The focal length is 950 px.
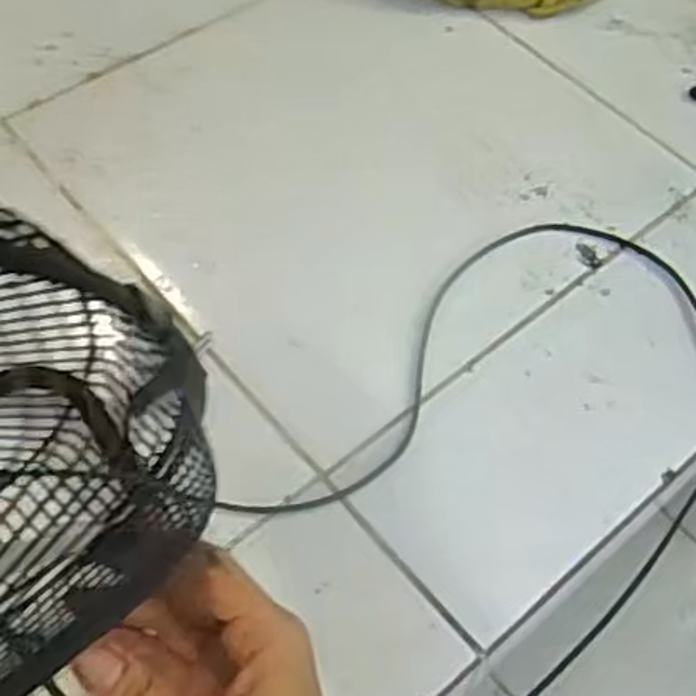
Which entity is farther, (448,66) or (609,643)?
(609,643)

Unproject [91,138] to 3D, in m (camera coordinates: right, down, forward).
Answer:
(-0.204, -0.168, 0.765)

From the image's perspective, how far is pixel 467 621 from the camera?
549 mm

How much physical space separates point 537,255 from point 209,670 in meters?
0.402

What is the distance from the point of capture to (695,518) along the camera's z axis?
1598mm

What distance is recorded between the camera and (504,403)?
62.6cm

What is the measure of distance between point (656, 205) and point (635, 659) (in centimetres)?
95.0

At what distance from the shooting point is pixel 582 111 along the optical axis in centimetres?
78.1

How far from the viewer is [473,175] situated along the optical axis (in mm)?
737

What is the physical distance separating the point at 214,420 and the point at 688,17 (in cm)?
59.0

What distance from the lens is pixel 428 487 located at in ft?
1.960

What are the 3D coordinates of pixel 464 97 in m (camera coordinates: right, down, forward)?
(0.098, -0.210, 0.780)

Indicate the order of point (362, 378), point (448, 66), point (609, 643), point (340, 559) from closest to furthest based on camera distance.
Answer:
point (340, 559)
point (362, 378)
point (448, 66)
point (609, 643)

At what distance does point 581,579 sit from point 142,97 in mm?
518

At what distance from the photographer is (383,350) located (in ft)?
2.132

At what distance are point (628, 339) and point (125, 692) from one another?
0.426 m

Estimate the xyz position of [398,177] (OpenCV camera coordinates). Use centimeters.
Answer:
(4.0, -13.3, 73.0)

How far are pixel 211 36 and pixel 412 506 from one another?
470mm

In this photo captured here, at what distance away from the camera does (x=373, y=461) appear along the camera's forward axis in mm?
597

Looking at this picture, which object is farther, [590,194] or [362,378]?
[590,194]

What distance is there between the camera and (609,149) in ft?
2.492

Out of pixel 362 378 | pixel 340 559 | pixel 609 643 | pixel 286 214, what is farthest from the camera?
pixel 609 643

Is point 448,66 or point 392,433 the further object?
point 448,66
